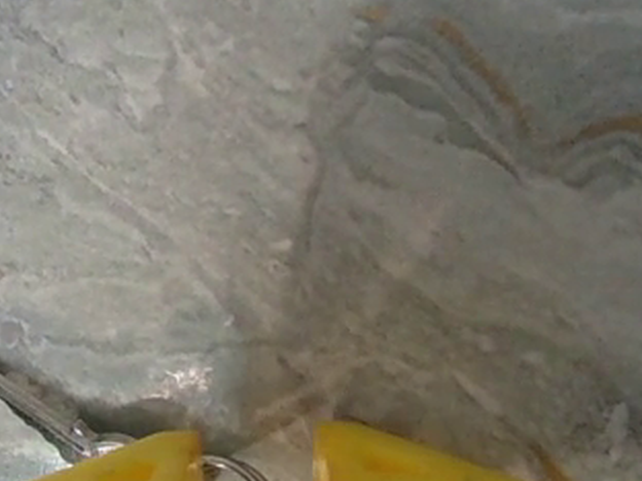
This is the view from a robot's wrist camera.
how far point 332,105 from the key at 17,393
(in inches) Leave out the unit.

2.4

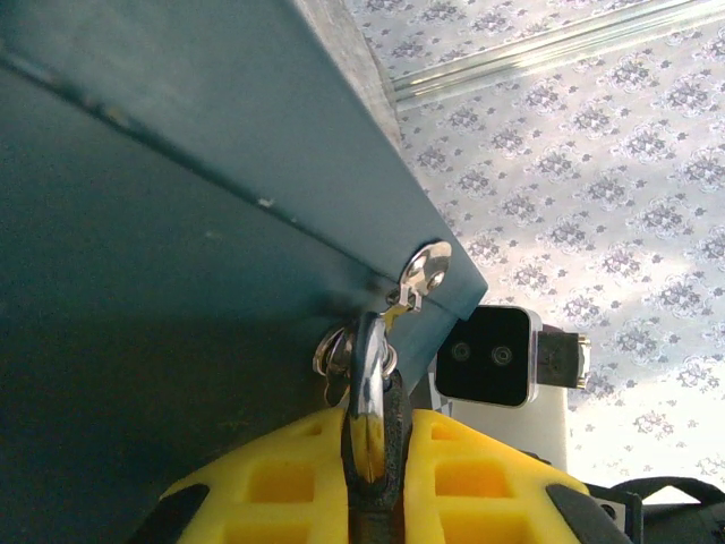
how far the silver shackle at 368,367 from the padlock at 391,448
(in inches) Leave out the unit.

0.5

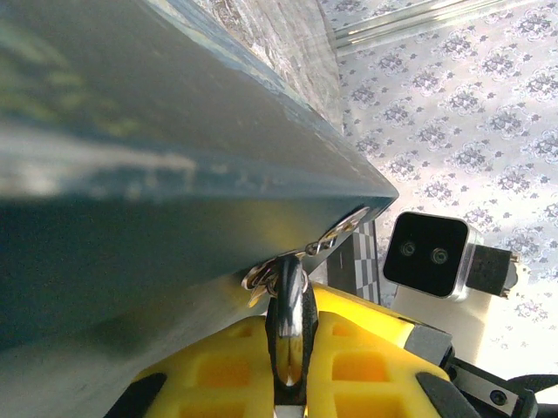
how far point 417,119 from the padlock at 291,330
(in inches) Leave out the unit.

28.5

